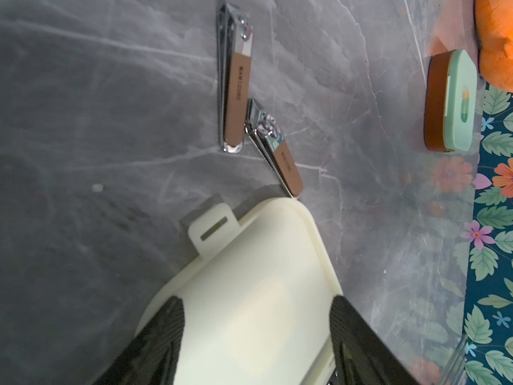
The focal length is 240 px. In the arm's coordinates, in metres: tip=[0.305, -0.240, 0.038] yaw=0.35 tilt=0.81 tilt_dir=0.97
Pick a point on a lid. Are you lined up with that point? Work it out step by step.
Lid: pixel (255, 272)
Spot straight below the gripper: (230, 286)
Gap right in the picture: about 0.015 m
Gap up in the picture: about 0.002 m
Picture right, in the arm's axes = (cos(yaw), sin(yaw)) = (cos(0.35), sin(0.35)) = (0.939, 0.343)
Picture up, in the arm's axes = (-sin(yaw), cos(yaw)) = (-0.343, 0.939)
Move = gap right * picture right + gap up * picture up = 0.015 * (0.939, 0.343) + 0.002 * (-0.343, 0.939) = (0.013, 0.007) m
New position = tip + move = (0.305, -0.240) + (0.013, 0.007) = (0.318, -0.233) m
Length of the move = sqrt(0.013^2 + 0.007^2) = 0.015 m
Lined up (within 0.02 m)? 0.015 < 0.02, so yes
